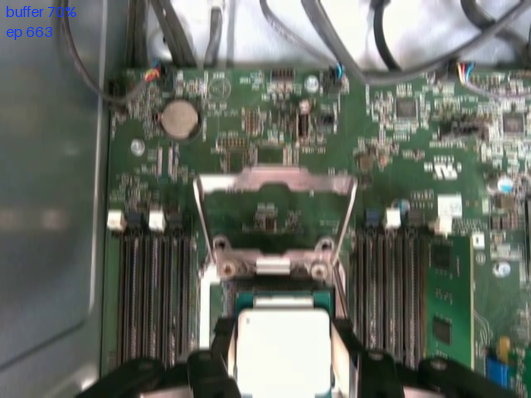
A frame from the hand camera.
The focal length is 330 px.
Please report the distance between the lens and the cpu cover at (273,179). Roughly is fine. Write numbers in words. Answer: Eighteen centimetres.
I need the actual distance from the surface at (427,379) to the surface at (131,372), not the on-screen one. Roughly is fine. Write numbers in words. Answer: Nine centimetres.
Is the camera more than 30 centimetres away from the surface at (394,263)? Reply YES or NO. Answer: NO.
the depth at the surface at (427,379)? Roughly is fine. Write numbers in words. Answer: Ten centimetres.
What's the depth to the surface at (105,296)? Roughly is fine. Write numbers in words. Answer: Seventeen centimetres.
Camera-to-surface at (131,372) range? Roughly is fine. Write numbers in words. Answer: Ten centimetres.
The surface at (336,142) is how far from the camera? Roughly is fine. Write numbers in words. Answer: Eighteen centimetres.
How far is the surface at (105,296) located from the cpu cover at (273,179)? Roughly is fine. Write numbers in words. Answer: Eleven centimetres.
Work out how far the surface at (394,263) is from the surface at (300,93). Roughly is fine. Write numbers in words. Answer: Ten centimetres.
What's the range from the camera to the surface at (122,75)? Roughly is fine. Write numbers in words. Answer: Eighteen centimetres.
